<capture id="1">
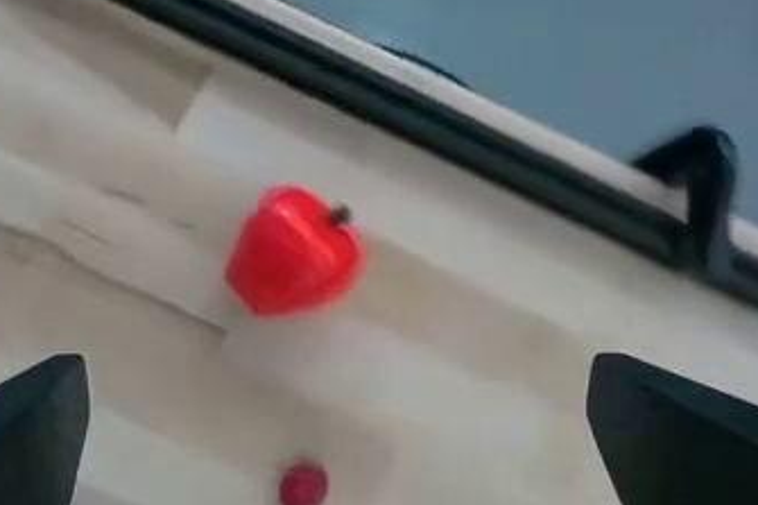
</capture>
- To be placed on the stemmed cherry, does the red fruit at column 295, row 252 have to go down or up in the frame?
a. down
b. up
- a
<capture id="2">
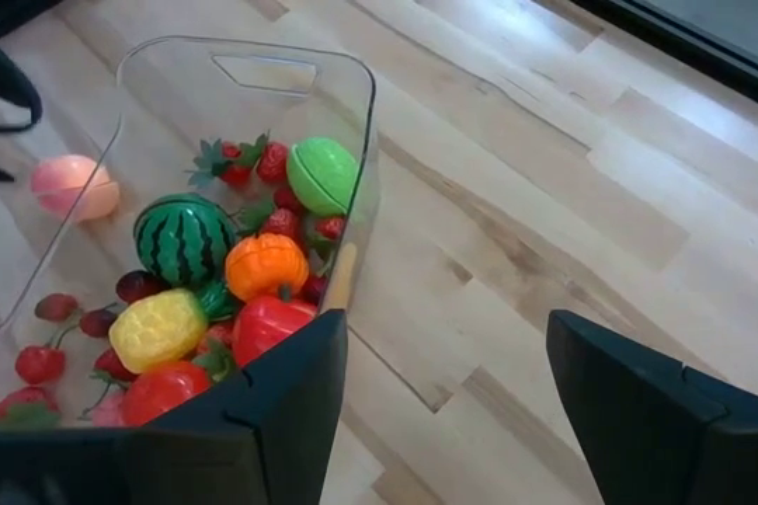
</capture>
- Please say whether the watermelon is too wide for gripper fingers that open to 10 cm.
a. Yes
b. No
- b
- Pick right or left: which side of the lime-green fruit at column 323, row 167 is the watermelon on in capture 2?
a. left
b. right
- a
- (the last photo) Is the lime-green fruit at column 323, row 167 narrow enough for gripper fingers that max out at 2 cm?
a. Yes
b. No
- b
